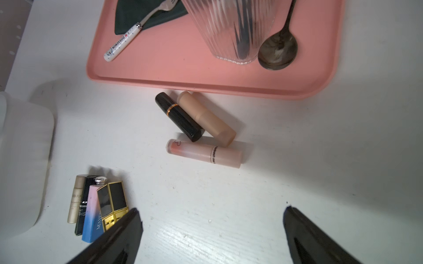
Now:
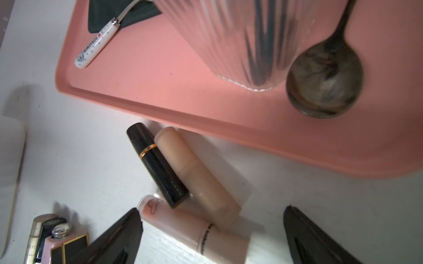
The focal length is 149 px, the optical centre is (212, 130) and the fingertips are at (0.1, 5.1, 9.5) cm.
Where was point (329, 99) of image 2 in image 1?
[279, 59]
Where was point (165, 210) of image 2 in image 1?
[187, 143]
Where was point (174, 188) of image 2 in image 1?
[192, 127]
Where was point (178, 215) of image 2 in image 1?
[196, 144]
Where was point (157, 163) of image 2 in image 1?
[178, 115]
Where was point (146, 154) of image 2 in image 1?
[170, 111]
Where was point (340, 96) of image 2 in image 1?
[285, 58]
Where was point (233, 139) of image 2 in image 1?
[228, 92]
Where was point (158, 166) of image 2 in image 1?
[179, 116]
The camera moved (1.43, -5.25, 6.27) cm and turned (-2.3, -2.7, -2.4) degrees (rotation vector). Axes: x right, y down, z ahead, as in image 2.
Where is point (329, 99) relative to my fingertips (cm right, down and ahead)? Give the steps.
Same point in image 1: (279, 59)
Lens distortion: small, but non-square pixels can throw off triangulation
Depth: about 8.3 cm
Right of the camera = (x - centre x) * depth / focal length = (329 - 212) * 8.3 / 149 = 6.5 cm
Down from the camera = (y - centre y) * depth / focal length = (99 - 130) * 8.3 / 149 = -1.7 cm
From the fingertips = (right, down, depth) - fingertips = (6.5, -1.7, 8.3) - (0.1, 5.1, 9.5) = (6.4, -6.8, -1.2) cm
Would the fingertips close on that exact spot? no
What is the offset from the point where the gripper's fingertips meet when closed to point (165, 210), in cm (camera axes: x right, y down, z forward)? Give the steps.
Same point in image 1: (187, 143)
Lens distortion: small
Corrected for the turn = (187, 143) rotated by (2.3, 2.7, 2.4) degrees = (194, 136)
Disparity in y = 136 - 210 = -74 px
Pixels from centre = 136 - 130 = 6 px
Depth = (focal length * move down - pixels from centre * move ahead) / disparity = (149 * (-5.25) - 6 * 6.27) / (-74) = (-782.25 - 37.62) / (-74) = -819.87 / (-74) = 11.1 cm
Right of the camera: about -3.5 cm
Down from the camera: about 5.6 cm
From the fingertips = (right, down, depth) - fingertips = (-3.5, 5.6, 11.1) - (0.1, 5.1, 9.5) = (-3.6, 0.5, 1.6) cm
Would the fingertips close on that exact spot? maybe
